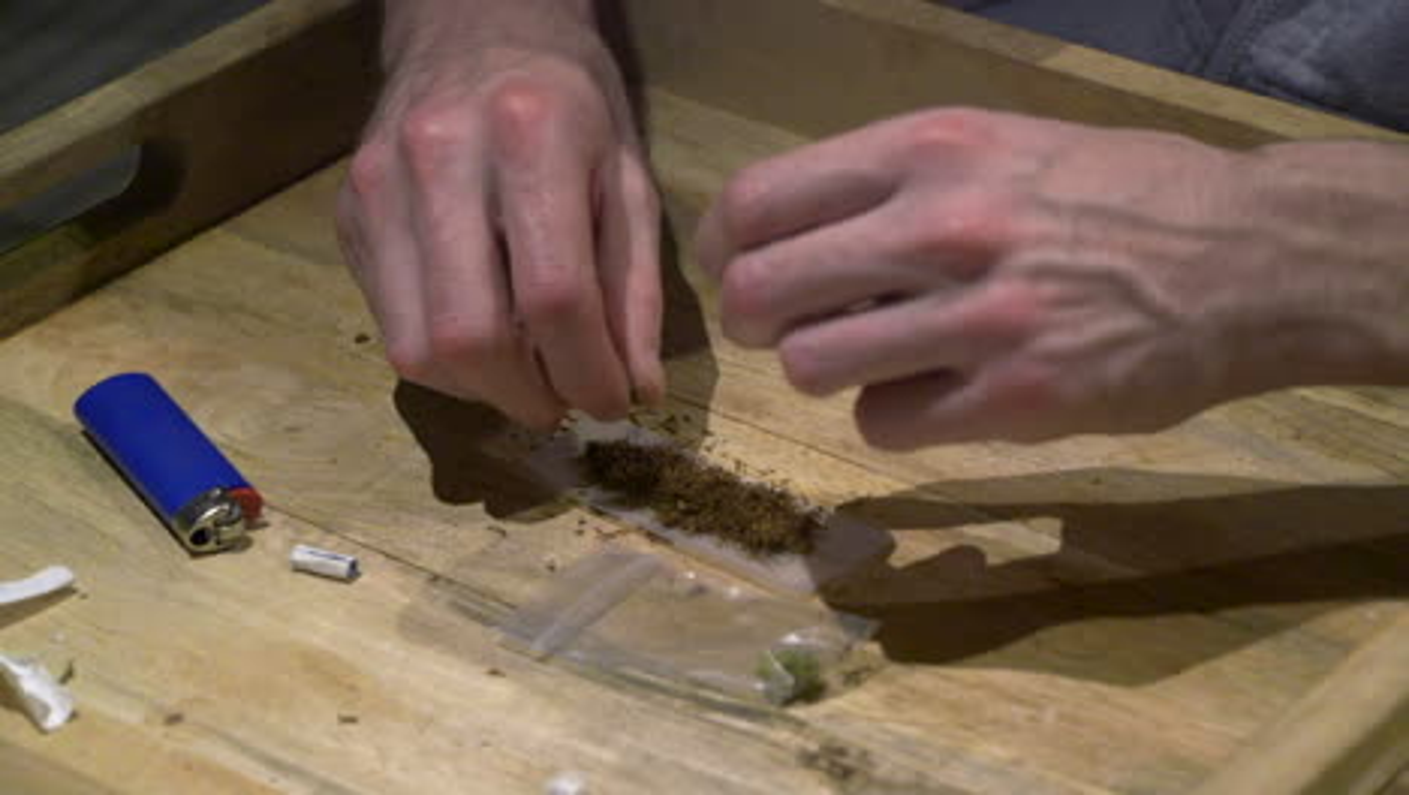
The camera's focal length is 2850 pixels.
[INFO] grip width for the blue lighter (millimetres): 26
